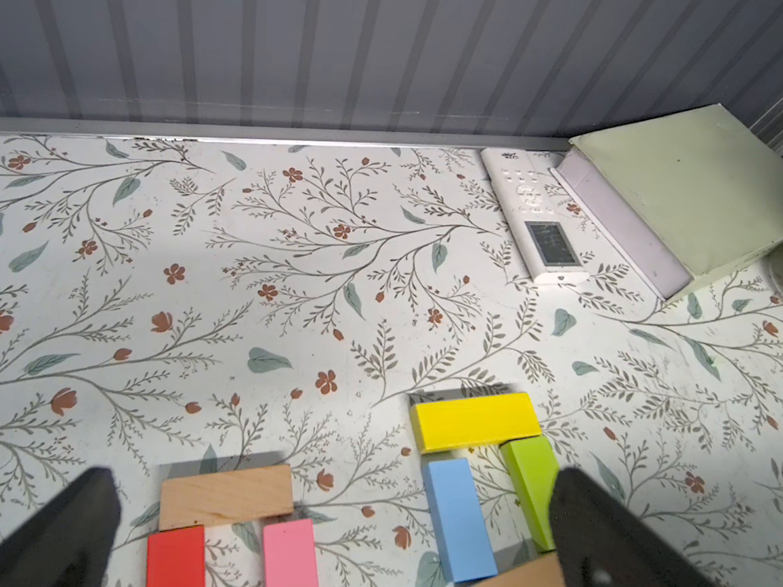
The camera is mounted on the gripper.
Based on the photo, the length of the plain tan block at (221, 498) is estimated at 0.074m.
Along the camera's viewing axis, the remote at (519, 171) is 0.481m out.
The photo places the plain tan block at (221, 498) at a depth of 0.264m.
